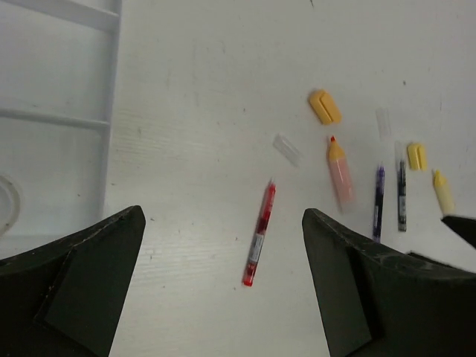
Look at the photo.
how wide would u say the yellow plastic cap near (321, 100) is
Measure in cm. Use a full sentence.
The estimated width of the yellow plastic cap near (321, 100) is 2.5 centimetres.

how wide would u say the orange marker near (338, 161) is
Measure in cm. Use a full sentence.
The estimated width of the orange marker near (338, 161) is 2.4 centimetres.

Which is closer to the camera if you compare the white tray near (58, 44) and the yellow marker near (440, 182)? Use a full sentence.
Between the white tray near (58, 44) and the yellow marker near (440, 182), the one closer to the camera is the white tray.

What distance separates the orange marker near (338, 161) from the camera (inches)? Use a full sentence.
The distance between the lens and the orange marker near (338, 161) is 14.4 inches.

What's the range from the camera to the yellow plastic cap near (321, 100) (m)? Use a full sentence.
Looking through the camera, the yellow plastic cap near (321, 100) is about 0.342 metres away.

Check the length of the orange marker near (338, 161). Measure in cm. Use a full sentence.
Measured end to end, the orange marker near (338, 161) is approximately 9.5 centimetres.

